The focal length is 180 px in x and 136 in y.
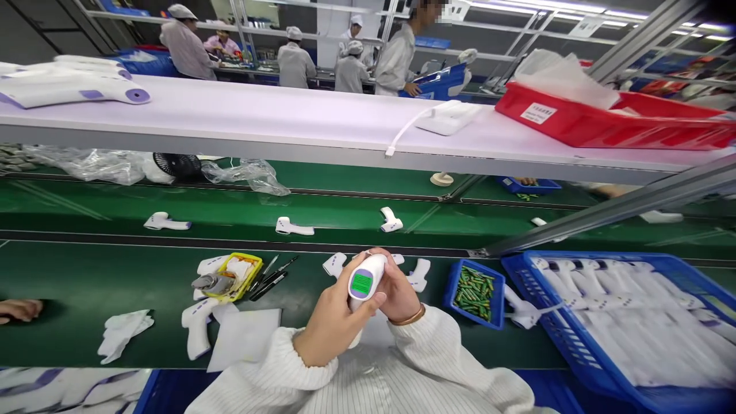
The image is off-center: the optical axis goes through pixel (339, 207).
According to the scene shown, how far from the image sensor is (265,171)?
2.824ft

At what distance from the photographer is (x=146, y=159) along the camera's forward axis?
765mm

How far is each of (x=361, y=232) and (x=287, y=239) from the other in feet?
0.911

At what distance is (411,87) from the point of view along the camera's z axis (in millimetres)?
1510

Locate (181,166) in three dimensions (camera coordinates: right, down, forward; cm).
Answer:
(-68.5, -23.7, 77.8)

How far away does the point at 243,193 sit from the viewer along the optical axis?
973mm

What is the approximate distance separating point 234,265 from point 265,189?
0.429m

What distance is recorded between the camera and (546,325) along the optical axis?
0.520 meters

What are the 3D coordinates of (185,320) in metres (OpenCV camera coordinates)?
(-0.384, 0.375, 0.448)

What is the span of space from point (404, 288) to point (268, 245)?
1.716ft

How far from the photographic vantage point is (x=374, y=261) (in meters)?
0.256

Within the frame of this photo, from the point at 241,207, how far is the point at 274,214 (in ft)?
0.575

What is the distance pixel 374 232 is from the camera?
692mm

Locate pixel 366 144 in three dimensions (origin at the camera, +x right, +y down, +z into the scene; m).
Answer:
(0.038, -0.118, 0.253)

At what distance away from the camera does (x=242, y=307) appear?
19.76 inches

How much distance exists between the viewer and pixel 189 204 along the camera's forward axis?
842 mm
